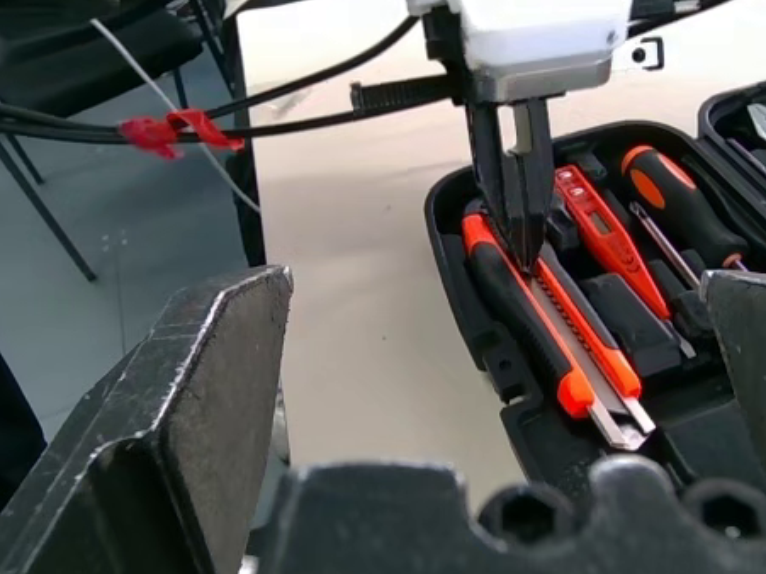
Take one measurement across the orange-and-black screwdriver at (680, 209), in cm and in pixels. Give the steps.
Actual size ≈ 2.4 cm
Opposite edges: (661, 226), (700, 192)
Size in pixels = sqrt((700 - 661)^2 + (226 - 192)^2) = 52 px
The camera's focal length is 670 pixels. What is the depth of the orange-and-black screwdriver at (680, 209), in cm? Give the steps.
Depth = focal length * actual size / size in pixels = 670 * 2.4 / 52 = 30.9 cm
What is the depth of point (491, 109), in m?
0.260
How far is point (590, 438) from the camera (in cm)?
23.6
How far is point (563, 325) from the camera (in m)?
0.266
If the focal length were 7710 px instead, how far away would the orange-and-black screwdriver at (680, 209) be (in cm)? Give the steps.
Depth = focal length * actual size / size in pixels = 7710 * 2.4 / 52 = 355.8 cm
